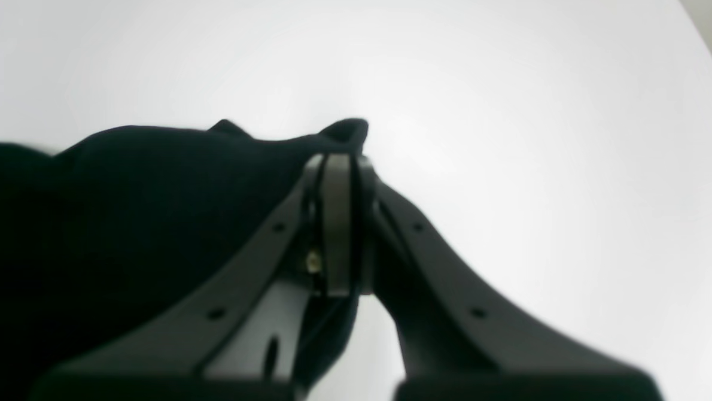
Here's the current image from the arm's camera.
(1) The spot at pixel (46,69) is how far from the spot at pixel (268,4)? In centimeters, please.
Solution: 21.8 centimeters
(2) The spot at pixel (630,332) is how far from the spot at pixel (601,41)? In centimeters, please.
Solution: 31.8 centimeters
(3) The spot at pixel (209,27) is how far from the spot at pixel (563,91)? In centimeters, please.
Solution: 37.4 centimeters
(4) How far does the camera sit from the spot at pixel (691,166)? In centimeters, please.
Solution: 32.9 centimeters
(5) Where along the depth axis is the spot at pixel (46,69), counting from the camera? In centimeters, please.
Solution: 29.0 centimeters
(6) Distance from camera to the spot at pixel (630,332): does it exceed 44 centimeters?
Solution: no
